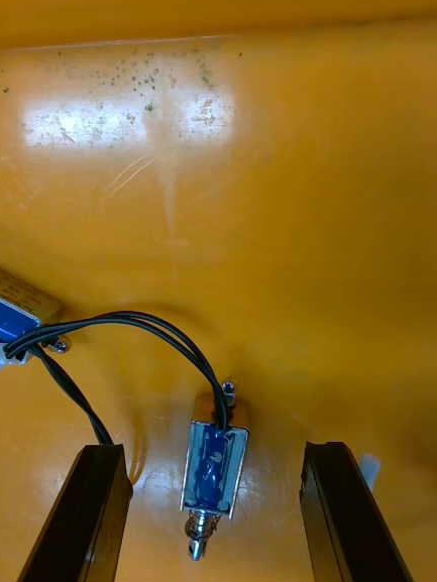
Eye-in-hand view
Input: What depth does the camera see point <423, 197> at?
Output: 9.5 cm.
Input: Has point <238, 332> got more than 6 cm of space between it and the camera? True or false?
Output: True.
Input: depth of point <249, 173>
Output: 9.8 cm.
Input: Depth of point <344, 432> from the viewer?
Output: 11.7 cm.
